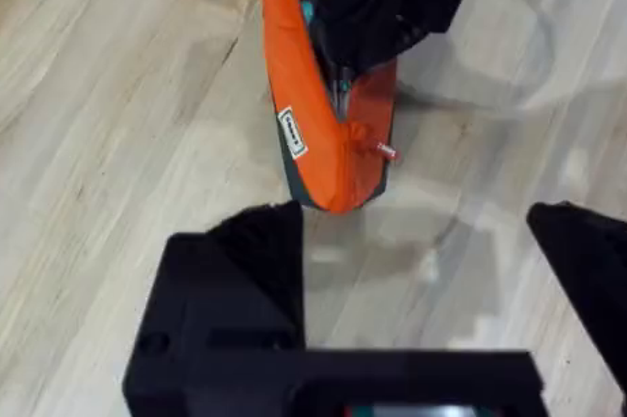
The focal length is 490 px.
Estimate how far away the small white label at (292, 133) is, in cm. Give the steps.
True size ≈ 3.7 cm
Edges: (283, 110), (300, 155)
Size in the image = √((300 - 283)² + (155 - 110)²) = 48 px
Distance = focal length × true size / size in the image = 490 × 3.7 / 48 = 37.8 cm
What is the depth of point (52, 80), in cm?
43.4
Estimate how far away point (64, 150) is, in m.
0.423
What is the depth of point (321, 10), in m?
0.280
